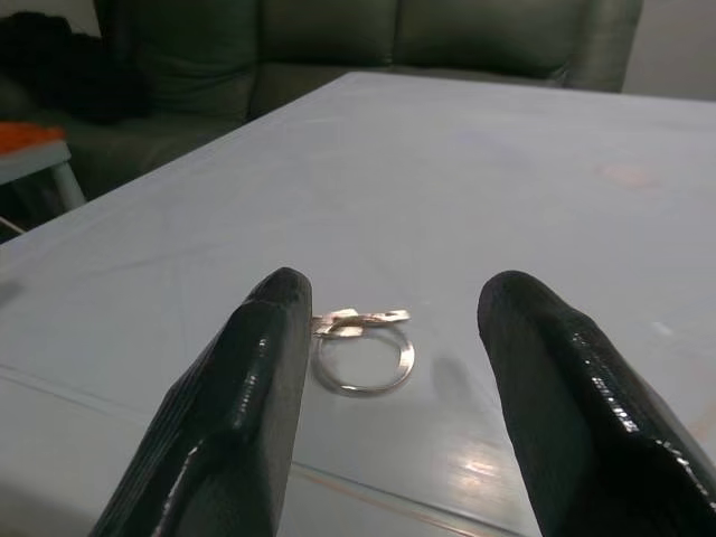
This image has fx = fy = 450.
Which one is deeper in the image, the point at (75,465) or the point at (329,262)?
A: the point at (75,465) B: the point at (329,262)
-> B: the point at (329,262)
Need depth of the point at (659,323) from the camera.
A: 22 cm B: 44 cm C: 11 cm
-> A: 22 cm
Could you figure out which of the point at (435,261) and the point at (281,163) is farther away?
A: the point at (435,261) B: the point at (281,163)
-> B: the point at (281,163)
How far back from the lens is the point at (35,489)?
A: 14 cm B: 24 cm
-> A: 14 cm
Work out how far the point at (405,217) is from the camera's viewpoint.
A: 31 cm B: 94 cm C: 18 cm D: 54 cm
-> A: 31 cm
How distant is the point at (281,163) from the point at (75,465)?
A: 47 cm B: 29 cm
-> B: 29 cm
